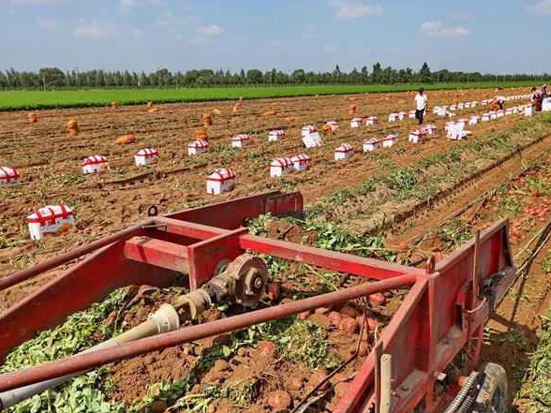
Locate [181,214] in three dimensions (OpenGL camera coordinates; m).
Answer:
(-0.92, -0.08, -4.42)

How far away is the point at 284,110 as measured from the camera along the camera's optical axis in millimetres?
31480

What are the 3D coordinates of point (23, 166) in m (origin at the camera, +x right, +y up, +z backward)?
(-7.08, 1.15, -12.65)

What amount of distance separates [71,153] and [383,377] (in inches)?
565

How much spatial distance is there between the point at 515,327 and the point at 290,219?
9.37 feet

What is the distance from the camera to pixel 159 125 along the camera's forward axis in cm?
2135

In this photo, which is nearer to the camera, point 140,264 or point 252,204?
point 140,264

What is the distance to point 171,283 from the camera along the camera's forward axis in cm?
433

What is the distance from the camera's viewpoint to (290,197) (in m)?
5.73

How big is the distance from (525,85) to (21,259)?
86.1 metres

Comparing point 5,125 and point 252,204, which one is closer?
point 252,204

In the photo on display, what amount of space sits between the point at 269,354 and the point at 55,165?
11461 mm

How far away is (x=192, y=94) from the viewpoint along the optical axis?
49.9 m

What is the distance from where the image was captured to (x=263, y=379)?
3199 millimetres

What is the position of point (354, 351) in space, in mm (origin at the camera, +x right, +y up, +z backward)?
(601, -1097, -3449)

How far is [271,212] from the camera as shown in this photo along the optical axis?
18.0 feet

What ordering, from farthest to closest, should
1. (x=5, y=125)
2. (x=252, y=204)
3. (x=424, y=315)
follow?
(x=5, y=125) → (x=252, y=204) → (x=424, y=315)

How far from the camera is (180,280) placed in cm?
434

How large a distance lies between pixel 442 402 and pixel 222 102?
39642 millimetres

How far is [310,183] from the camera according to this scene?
10.7 meters

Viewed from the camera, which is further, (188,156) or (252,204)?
(188,156)

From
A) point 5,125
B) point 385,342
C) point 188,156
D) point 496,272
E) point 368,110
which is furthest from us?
point 368,110

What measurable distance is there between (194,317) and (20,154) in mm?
13530
